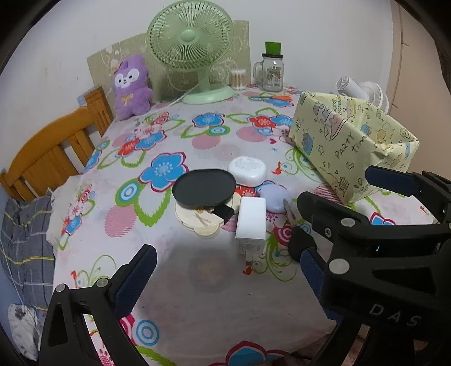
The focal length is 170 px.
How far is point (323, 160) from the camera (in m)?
0.21
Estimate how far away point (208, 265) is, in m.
0.16
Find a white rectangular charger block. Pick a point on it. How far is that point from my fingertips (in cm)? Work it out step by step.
Where the fingertips would meet: at (227, 241), depth ≈ 13.1 cm
White rectangular charger block: at (251, 228), depth ≈ 14.6 cm
Ahead = object depth − fingertip depth = 14.6 − 13.1 = 1.5 cm
Right of the fingertips ≈ 2.0 cm
Down from the fingertips ≈ -0.8 cm
Distance = √(ahead² + right² + down²) = √(1.5² + 2.0² + (-0.8)²) = 2.6 cm
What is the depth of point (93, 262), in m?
0.16
